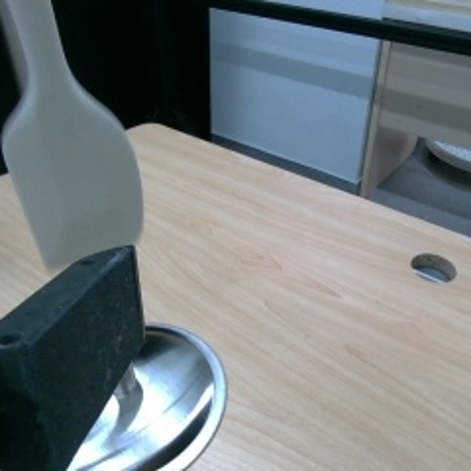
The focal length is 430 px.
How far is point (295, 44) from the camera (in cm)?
155.1
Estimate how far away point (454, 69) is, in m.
1.331
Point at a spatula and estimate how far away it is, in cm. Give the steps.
Location: (65, 148)
Edge pixels: (3, 142), (105, 108)
Apparent span = sqrt((105 - 3)^2 + (142 - 108)^2) = 108 px
Real span: about 4.5 cm
Distance from the camera = focal length * real span / apparent span = 430 * 4.5 / 108 = 17.9 cm
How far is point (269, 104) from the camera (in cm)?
174.3
